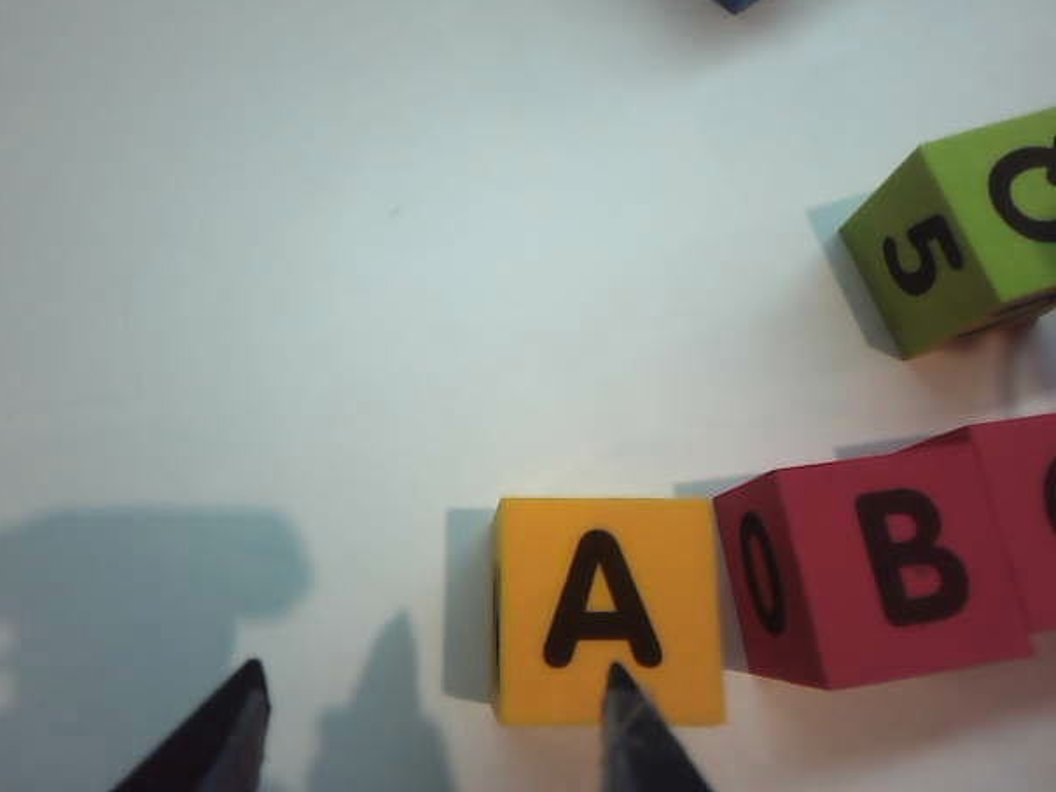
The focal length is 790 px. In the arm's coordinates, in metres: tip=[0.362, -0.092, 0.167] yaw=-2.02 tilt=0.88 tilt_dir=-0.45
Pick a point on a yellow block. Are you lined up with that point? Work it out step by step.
Yellow block: at (569, 556)
Going straight down, the gripper lands at: (468, 687)
Error right in the picture ≈ 0.023 m
Error up in the picture ≈ 0.029 m
Picture right, in the arm's axes = (cos(yaw), sin(yaw)) = (cos(-2.02), sin(-2.02)) = (-0.434, -0.901)
Picture up, in the arm's axes = (-sin(yaw), cos(yaw)) = (0.901, -0.434)
Move = error right × picture right + error up × picture up = 0.023 × (-0.434, -0.901) + 0.029 × (0.901, -0.434) = (0.016, -0.033) m
New position = tip + move = (0.362, -0.092) + (0.016, -0.033) = (0.378, -0.125) m
Distance to move = √(0.016² + (-0.033)²) = 0.037 m
Lined up (within 0.02 m)? 0.037 ≥ 0.02, so no
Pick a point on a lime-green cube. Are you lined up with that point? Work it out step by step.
Lime-green cube: at (953, 242)
Going straight down, the gripper lands at: (468, 687)
Error right in the picture ≈ 0.128 m
Error up in the picture ≈ 0.117 m
Picture right, in the arm's axes = (cos(yaw), sin(yaw)) = (cos(-2.02), sin(-2.02)) = (-0.434, -0.901)
Picture up, in the arm's axes = (-sin(yaw), cos(yaw)) = (0.901, -0.434)
Move = error right × picture right + error up × picture up = 0.128 × (-0.434, -0.901) + 0.117 × (0.901, -0.434) = (0.050, -0.166) m
New position = tip + move = (0.362, -0.092) + (0.050, -0.166) = (0.412, -0.258) m
Distance to move = √(0.050² + (-0.166)²) = 0.173 m
Lined up (within 0.02 m)? 0.173 ≥ 0.02, so no
